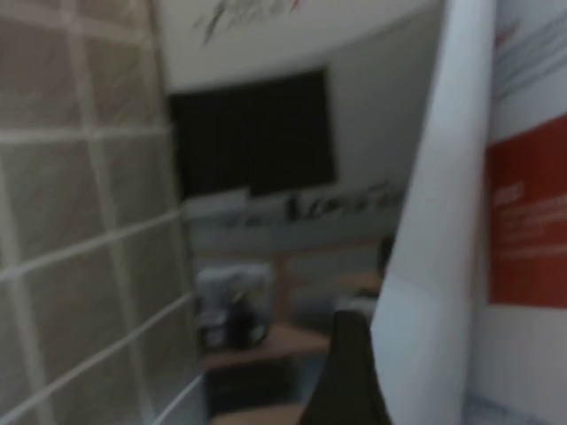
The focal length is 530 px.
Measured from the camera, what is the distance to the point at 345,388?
8.1 cm

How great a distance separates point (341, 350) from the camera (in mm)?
93

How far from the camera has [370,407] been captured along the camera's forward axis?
0.249 feet
